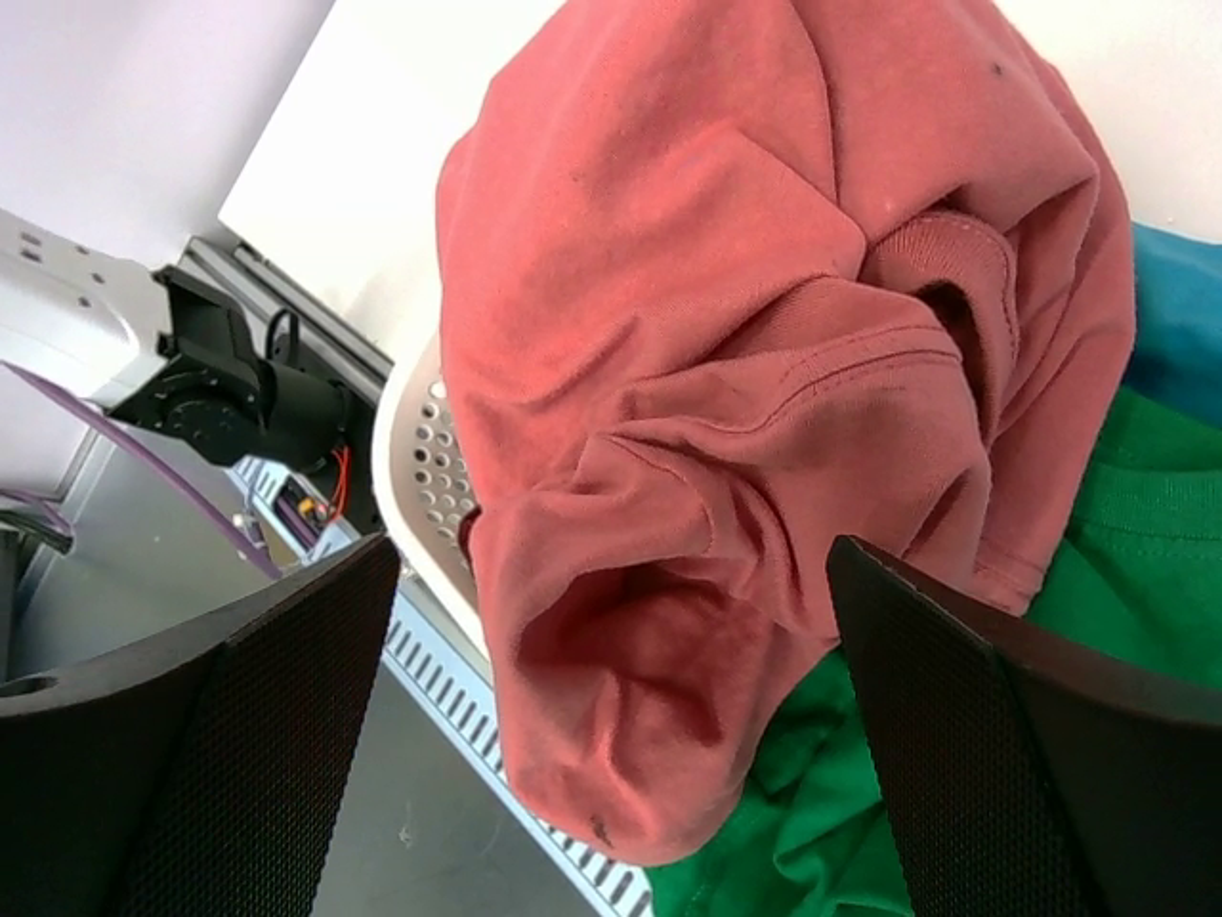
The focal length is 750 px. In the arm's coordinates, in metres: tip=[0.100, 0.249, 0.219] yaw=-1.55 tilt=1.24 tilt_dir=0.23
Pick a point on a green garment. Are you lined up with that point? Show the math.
Green garment: pixel (804, 849)
Spot straight below the gripper: (660, 560)
Gap right in the image ≈ -0.006 m, after correcting for the viewing angle (in raw pixels, the point is right of the landing spot)
Gap up in the image ≈ -0.075 m
Image right, in the arm's axes = (cos(yaw), sin(yaw)) = (cos(-1.55), sin(-1.55)) = (0.021, -1.000)
Image up, in the arm's axes = (-sin(yaw), cos(yaw)) = (1.000, 0.021)
Move = gap right × image right + gap up × image up = -0.006 × (0.021, -1.000) + (-0.075) × (1.000, 0.021) = (-0.075, 0.004) m
New position = tip + move = (0.100, 0.249) + (-0.075, 0.004) = (0.025, 0.253) m
Distance to move = √((-0.075)² + 0.004²) = 0.075 m
Lined up (within 0.02 m)? 0.075 ≥ 0.02, so no
